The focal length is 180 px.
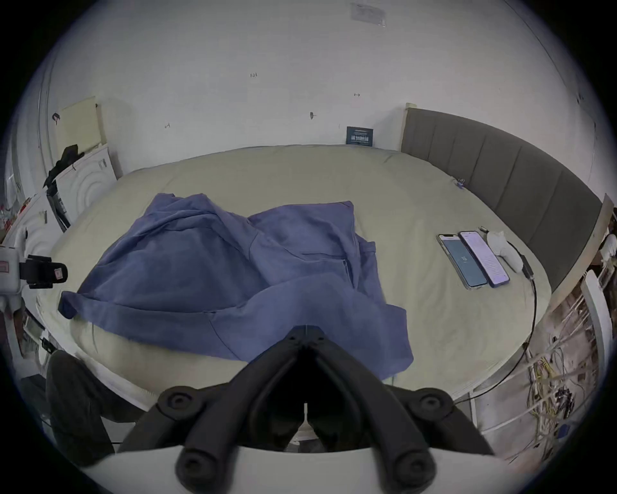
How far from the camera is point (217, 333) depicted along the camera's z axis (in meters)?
0.168

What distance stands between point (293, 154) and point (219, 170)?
33.2 cm

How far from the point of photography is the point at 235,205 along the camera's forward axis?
0.398 meters

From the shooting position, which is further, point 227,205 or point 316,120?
point 316,120

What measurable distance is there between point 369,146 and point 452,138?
1.908 ft

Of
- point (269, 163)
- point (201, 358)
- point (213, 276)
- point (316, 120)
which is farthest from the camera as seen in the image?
point (316, 120)

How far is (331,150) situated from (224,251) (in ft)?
2.644

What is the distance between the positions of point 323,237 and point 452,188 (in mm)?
563

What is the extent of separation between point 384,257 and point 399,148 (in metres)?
1.127

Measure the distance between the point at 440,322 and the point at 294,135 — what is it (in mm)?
1145

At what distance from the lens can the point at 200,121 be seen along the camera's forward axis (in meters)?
0.842

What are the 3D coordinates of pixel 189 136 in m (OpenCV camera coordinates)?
(-0.786, -0.727, 0.891)

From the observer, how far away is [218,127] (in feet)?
2.922

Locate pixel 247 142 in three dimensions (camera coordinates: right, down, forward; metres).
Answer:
(-0.378, -0.653, 0.982)

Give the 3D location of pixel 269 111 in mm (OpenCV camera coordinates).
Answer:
(-231, -803, 870)

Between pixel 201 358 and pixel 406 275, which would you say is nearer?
pixel 201 358

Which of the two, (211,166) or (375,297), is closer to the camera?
(375,297)

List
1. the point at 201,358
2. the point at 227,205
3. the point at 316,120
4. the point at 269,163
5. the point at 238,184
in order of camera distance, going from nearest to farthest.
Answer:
the point at 201,358 < the point at 227,205 < the point at 238,184 < the point at 269,163 < the point at 316,120

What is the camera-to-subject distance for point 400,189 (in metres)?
0.481

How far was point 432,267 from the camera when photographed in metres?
0.271

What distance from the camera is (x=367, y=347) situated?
16.0 centimetres

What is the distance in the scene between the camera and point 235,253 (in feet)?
0.794

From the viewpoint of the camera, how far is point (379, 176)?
553mm
